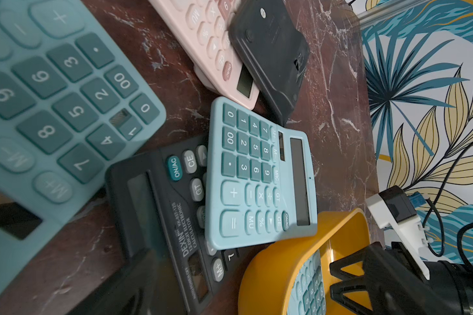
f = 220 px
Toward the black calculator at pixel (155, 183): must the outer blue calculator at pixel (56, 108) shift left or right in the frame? Right
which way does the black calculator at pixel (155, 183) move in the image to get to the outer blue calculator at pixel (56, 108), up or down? Up
